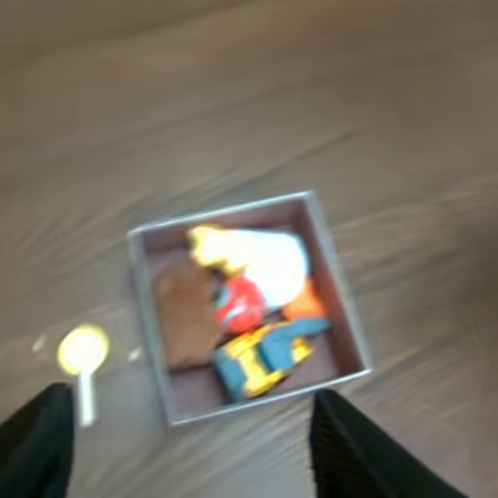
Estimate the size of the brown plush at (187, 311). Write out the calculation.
Real span ~ 10.5 cm
Opposite edges: (178, 261), (197, 365)
Span in the image = sqrt((197 - 178)**2 + (365 - 261)**2) = 106 px
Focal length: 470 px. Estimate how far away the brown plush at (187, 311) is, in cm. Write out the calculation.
Distance from the camera = focal length * real span / span in the image = 470 * 10.5 / 106 = 46.6 cm
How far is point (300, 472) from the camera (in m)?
0.488
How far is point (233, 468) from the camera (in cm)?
48.7
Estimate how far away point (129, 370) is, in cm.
51.5
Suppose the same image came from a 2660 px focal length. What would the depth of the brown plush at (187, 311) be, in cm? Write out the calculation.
Distance from the camera = focal length * real span / span in the image = 2660 * 10.5 / 106 = 263.5 cm
